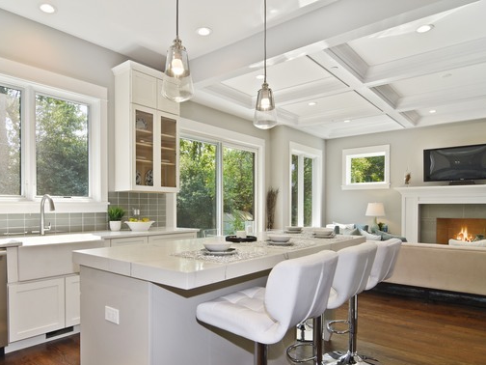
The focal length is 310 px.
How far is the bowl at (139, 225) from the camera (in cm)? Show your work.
Opposite edges: (125, 223), (154, 223)
True size: about 35.5 cm
Apparent size = 154 - 125 = 29 px
Distance from the camera = focal length * true size / apparent size = 310 * 35.5 / 29 = 379.5 cm
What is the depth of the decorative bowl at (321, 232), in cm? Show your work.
Opposite edges: (312, 231), (333, 231)
True size: about 20.5 cm
Apparent size = 333 - 312 = 21 px
Distance from the camera = focal length * true size / apparent size = 310 * 20.5 / 21 = 302.6 cm
